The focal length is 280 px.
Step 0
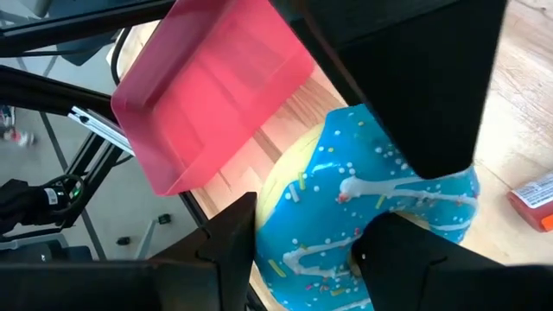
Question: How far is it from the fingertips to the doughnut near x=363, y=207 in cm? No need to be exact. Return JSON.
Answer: {"answer_cm": 3}

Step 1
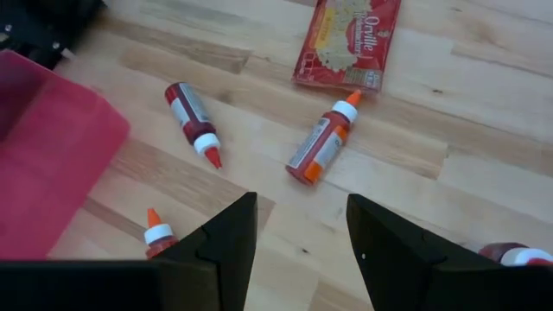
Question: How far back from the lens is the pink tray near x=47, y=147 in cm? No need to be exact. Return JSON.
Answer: {"answer_cm": 38}

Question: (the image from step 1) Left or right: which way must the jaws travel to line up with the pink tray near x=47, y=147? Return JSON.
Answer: {"answer": "left"}

